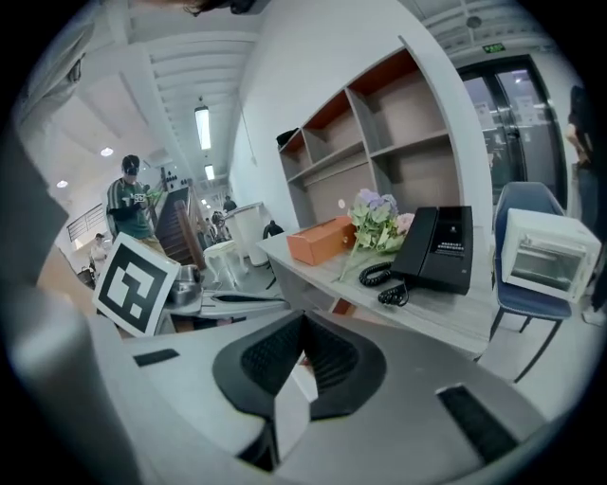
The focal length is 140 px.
Question: Which one's further back, pixel (312, 195) or pixel (343, 331)?
Answer: pixel (312, 195)

Question: Which one is more in the foreground, pixel (391, 182) or pixel (258, 134)?
Answer: pixel (391, 182)

Question: Of pixel (303, 287) and pixel (246, 165), which is a longer way from the camera?
Answer: pixel (246, 165)

Question: How far into the scene is pixel (262, 215), counting from the camera? Report lengths in cm. No need to be exact. Don't use digits.
Answer: two hundred eleven centimetres

Question: how far away is pixel (303, 287) from pixel (391, 182)
Report lengths in cm. No need to be exact. Don't use digits.
Answer: eighty-seven centimetres

